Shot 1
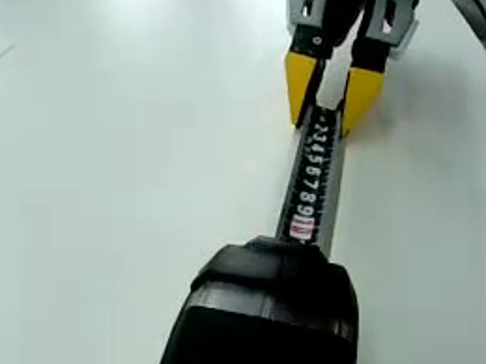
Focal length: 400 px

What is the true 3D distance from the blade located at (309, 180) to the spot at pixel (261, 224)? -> roughly 3.7 cm
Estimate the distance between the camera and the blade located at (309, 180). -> roughly 21.9 cm
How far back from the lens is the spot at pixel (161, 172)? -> roughly 24.4 cm
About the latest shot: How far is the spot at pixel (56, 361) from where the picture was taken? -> roughly 15.9 cm
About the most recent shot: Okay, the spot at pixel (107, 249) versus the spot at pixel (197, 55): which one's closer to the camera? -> the spot at pixel (107, 249)
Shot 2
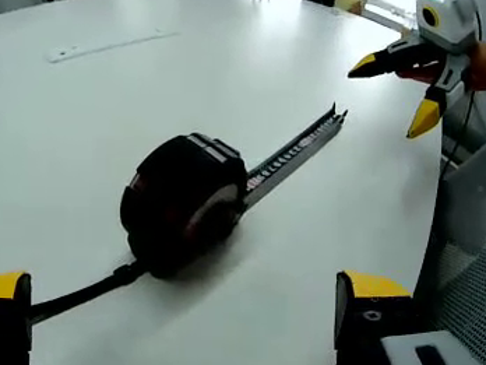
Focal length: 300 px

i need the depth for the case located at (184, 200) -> roughly 15.5 cm
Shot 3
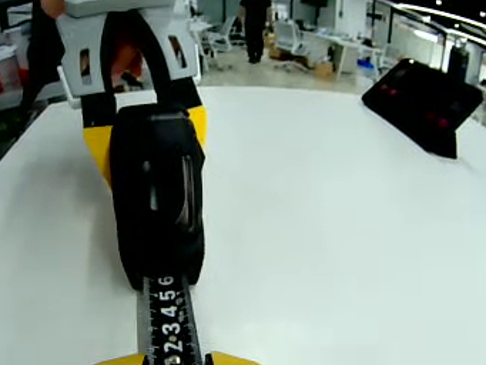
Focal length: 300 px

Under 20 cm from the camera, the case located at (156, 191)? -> yes
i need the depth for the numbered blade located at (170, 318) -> roughly 12.3 cm
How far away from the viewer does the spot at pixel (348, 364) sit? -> roughly 12.6 cm
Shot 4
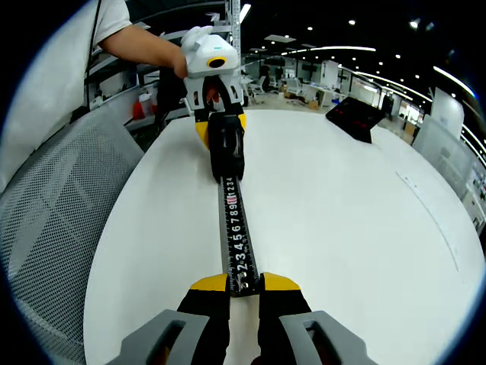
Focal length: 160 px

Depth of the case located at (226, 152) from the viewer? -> roughly 19.8 cm
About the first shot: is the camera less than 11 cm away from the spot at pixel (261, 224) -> no
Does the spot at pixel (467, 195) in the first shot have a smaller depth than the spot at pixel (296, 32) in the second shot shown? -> yes
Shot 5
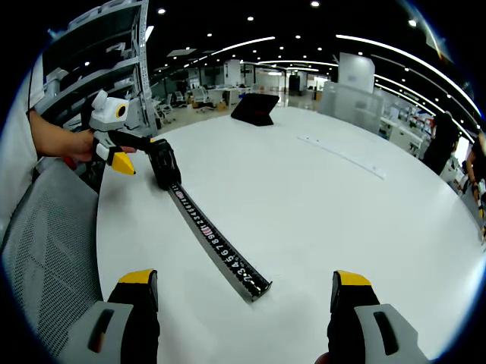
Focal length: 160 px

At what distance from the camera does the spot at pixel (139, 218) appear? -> roughly 22.4 cm
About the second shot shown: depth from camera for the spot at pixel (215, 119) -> roughly 35.7 cm
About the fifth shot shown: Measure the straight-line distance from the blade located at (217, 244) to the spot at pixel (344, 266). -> roughly 15.9 cm
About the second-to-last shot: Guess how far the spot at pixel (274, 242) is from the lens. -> roughly 15.2 cm
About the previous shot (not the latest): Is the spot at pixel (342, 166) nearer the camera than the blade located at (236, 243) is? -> no
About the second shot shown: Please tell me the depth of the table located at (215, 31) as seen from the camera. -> roughly 65.7 cm
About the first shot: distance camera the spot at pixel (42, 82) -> roughly 35.4 cm
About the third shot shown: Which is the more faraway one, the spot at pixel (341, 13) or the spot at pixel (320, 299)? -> the spot at pixel (341, 13)
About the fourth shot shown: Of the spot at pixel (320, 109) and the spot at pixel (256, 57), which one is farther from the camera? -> the spot at pixel (256, 57)
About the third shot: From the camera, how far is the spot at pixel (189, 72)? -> roughly 20.2 cm
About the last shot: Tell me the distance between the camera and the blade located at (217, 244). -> roughly 17.8 cm
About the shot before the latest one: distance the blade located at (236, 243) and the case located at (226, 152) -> roughly 11.2 cm
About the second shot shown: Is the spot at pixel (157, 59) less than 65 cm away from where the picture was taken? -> yes
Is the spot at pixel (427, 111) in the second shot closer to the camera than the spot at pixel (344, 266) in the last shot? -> no
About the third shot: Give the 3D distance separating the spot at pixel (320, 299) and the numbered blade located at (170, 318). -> roughly 8.6 cm
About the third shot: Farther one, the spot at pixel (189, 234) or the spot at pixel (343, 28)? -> the spot at pixel (343, 28)
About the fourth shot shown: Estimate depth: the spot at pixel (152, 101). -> roughly 94.2 cm
